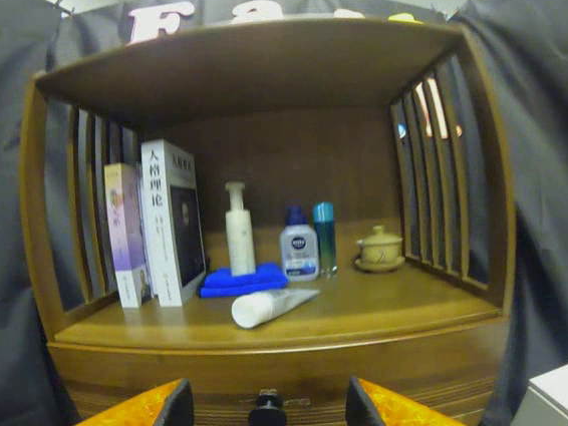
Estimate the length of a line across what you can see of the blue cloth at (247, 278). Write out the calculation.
Physical size ≈ 12.2 cm
Edge pixels: (202, 284), (284, 275)
Apparent size = √((284 − 202)² + (284 − 275)²) = 82 px
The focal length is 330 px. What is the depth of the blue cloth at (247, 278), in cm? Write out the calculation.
Depth = focal length × physical size ÷ apparent size = 330 × 12.2 ÷ 82 = 49.1 cm
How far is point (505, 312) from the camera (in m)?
0.285
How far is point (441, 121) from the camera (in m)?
0.399
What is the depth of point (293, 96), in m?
0.517
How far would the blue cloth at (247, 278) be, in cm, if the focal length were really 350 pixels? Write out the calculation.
Depth = focal length × physical size ÷ apparent size = 350 × 12.2 ÷ 82 = 52.1 cm
